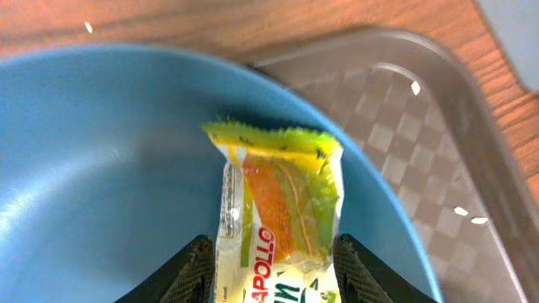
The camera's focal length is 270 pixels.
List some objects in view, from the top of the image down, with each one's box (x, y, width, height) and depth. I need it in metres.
- brown plastic tray: [252, 29, 287, 274]; 0.150 m
- blue plastic basin: [0, 45, 441, 257]; 0.123 m

